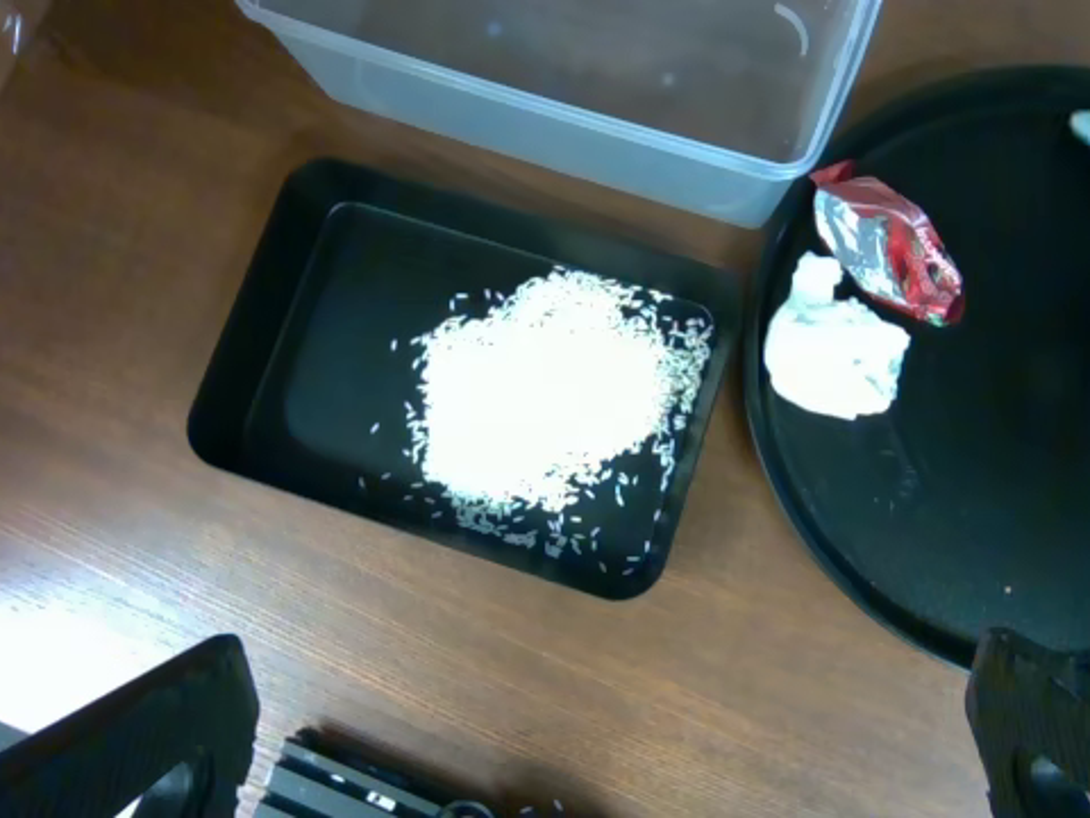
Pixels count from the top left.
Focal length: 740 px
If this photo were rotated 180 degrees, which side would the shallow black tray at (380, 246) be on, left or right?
right

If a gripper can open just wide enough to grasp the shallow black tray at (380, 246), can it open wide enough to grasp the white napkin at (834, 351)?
yes

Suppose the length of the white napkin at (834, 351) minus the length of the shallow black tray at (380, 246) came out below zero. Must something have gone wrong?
no

